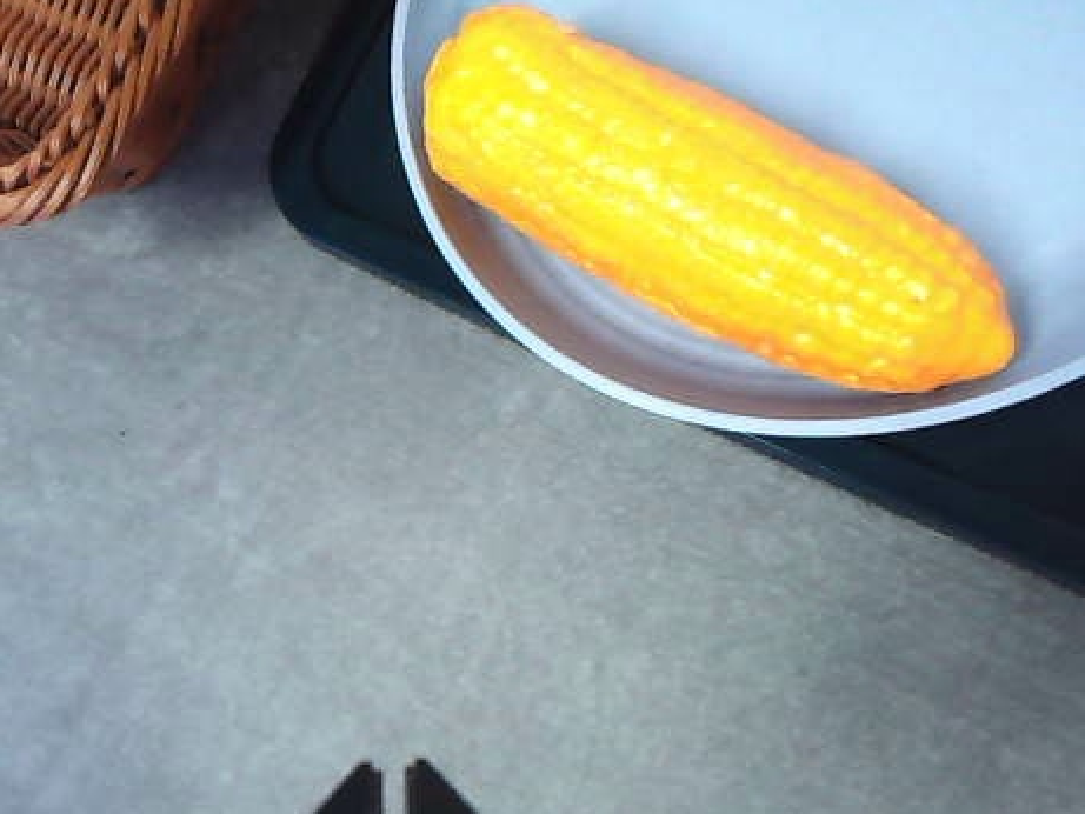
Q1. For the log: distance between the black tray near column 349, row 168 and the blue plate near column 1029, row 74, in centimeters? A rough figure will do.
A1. roughly 16 cm

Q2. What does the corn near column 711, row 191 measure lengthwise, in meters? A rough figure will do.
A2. Looks like 0.13 m.

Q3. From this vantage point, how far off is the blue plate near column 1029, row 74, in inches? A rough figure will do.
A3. The depth is 9 in.

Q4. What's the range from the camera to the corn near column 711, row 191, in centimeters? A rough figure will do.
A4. That's 21 cm.

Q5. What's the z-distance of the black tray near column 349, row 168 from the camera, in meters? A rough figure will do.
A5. I'd estimate 0.29 m.

